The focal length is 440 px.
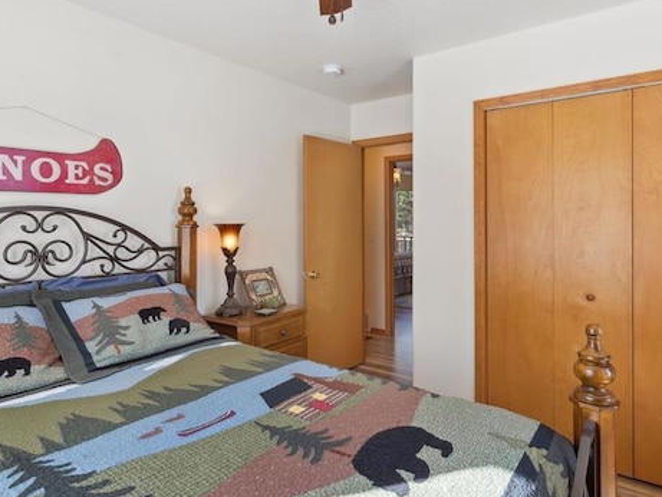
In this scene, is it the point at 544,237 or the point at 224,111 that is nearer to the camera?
the point at 544,237

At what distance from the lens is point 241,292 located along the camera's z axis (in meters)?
3.22

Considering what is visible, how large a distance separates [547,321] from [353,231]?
1.92m

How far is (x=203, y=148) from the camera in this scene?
2.90m

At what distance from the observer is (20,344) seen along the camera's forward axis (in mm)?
1707

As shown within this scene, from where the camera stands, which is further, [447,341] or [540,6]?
[447,341]

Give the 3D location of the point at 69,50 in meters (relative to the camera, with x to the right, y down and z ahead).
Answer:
(-1.33, -1.01, 2.24)

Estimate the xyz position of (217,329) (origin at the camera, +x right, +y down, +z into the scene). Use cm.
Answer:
(-73, 52, 287)

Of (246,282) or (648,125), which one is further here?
(246,282)

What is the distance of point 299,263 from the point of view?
12.2 feet

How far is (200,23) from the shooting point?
245 centimetres

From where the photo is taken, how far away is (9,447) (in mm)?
1242

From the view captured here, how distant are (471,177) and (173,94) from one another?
196 cm

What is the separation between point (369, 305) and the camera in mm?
5390

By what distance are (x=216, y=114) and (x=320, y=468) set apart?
2491 mm

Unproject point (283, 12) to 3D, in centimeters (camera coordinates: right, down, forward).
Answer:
(-25, -126, 229)

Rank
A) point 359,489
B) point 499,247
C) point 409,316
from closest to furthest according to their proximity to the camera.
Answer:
1. point 359,489
2. point 499,247
3. point 409,316

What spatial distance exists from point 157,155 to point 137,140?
0.47 ft

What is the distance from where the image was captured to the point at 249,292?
10.1ft

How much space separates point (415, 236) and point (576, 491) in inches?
82.4

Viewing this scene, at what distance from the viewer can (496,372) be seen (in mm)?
2744

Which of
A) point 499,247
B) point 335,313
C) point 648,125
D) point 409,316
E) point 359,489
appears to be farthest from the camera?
point 409,316

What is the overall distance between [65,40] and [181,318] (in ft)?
5.01
